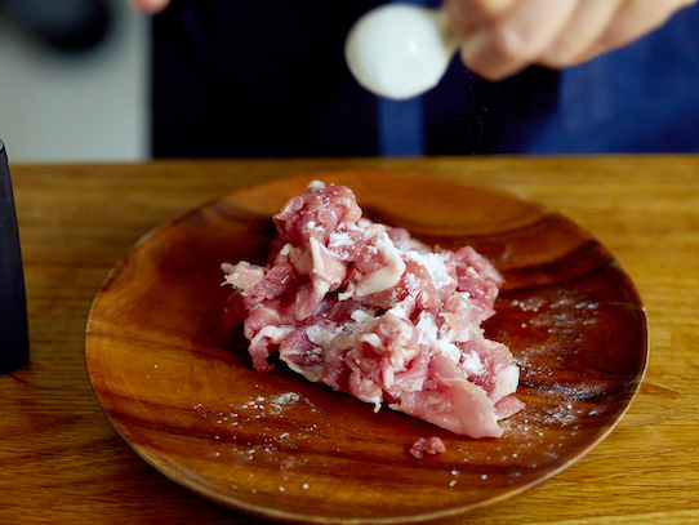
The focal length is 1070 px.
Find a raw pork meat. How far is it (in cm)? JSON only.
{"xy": [375, 315], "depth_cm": 42.4}
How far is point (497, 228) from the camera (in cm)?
51.0
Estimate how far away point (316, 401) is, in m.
0.412
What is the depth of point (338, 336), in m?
0.421
